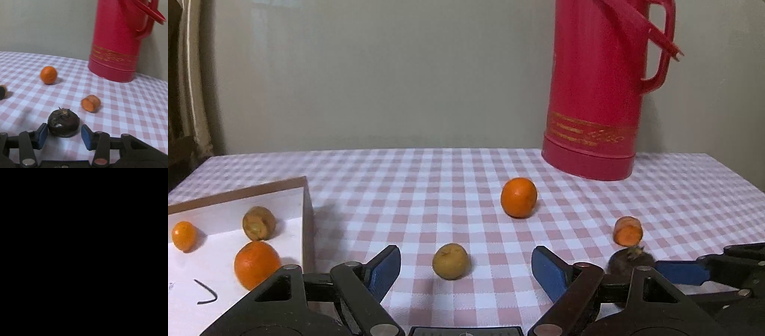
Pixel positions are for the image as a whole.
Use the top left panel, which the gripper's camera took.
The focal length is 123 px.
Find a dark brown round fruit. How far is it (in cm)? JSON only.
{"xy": [63, 123], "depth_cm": 13.0}
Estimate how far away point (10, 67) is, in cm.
32.7
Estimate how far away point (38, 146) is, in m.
0.095
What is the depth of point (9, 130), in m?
0.158
